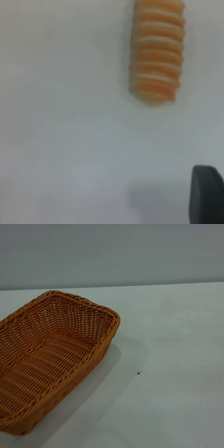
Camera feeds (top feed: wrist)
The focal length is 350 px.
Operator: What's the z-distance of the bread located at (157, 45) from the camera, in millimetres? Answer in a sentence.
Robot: The estimated depth of the bread located at (157, 45) from the camera is 390 mm.
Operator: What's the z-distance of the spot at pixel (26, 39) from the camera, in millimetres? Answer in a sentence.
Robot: The estimated depth of the spot at pixel (26, 39) from the camera is 431 mm.
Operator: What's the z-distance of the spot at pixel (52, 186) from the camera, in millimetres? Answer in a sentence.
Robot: The estimated depth of the spot at pixel (52, 186) from the camera is 395 mm.
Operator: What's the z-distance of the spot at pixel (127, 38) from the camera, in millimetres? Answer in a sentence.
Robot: The estimated depth of the spot at pixel (127, 38) from the camera is 435 mm.
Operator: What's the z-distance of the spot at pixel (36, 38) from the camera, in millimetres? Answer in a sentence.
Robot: The estimated depth of the spot at pixel (36, 38) from the camera is 432 mm.
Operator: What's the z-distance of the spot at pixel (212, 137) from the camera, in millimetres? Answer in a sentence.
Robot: The estimated depth of the spot at pixel (212, 137) from the camera is 411 mm.
